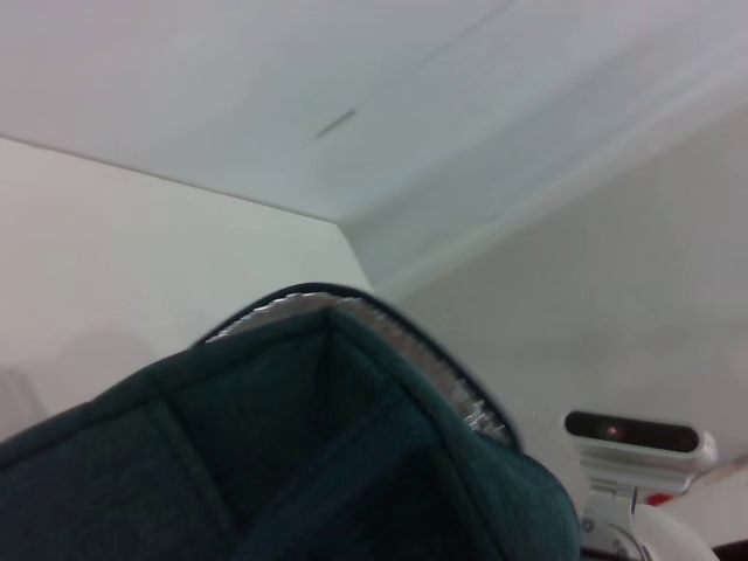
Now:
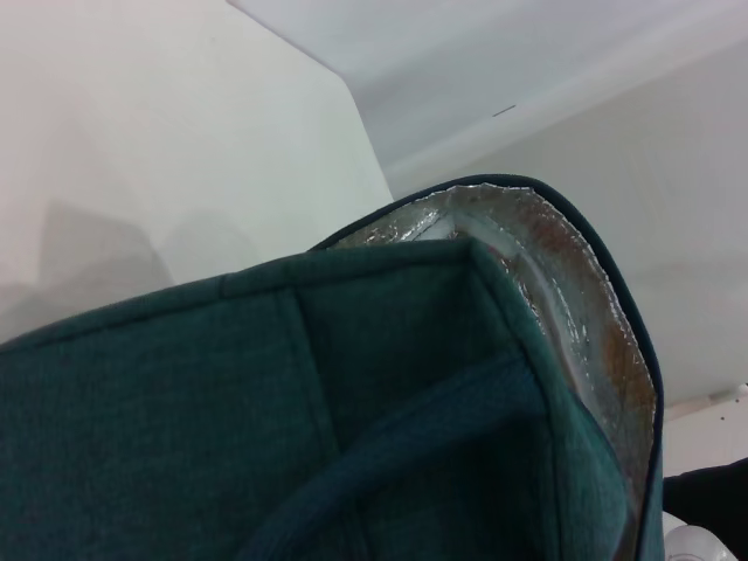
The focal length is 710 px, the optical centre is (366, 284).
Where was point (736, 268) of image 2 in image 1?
[734, 334]
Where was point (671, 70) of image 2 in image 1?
[641, 158]
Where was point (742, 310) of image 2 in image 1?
out of view
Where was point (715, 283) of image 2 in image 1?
[716, 350]
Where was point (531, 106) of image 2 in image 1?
[511, 209]
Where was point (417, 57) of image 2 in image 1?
[393, 197]
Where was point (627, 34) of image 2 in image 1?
[584, 144]
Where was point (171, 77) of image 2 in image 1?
[174, 281]
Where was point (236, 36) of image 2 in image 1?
[229, 221]
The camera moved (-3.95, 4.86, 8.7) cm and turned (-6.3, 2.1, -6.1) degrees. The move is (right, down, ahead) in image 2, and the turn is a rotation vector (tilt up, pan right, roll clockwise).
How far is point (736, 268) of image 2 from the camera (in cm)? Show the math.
Match in image 1: (734, 334)
Lens distortion: small
With the camera's turn undone = (734, 334) rotated by (6.3, -2.1, 6.1) degrees = (697, 292)
Shift in x = 697 − 736 = -39 px
Pixels from centre = 697 − 366 = 331 px
Depth = (focal length × move right − pixels from centre × move ahead) ÷ shift = (710 × (-3.95) − 331 × 8.7) ÷ (-39) = (-2804.5 − 2879.7) ÷ (-39) = -5684.2 ÷ (-39) = 145.7 cm
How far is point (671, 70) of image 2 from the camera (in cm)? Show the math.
Match in image 1: (641, 158)
Lens distortion: small
With the camera's turn undone = (641, 158) rotated by (6.3, -2.1, 6.1) degrees = (634, 107)
Shift in x = 634 − 671 = -37 px
Pixels from centre = 634 − 366 = 268 px
Depth = (focal length × move right − pixels from centre × move ahead) ÷ shift = (710 × (-3.95) − 268 × 8.7) ÷ (-37) = (-2804.5 − 2331.6) ÷ (-37) = -5136.1 ÷ (-37) = 138.8 cm
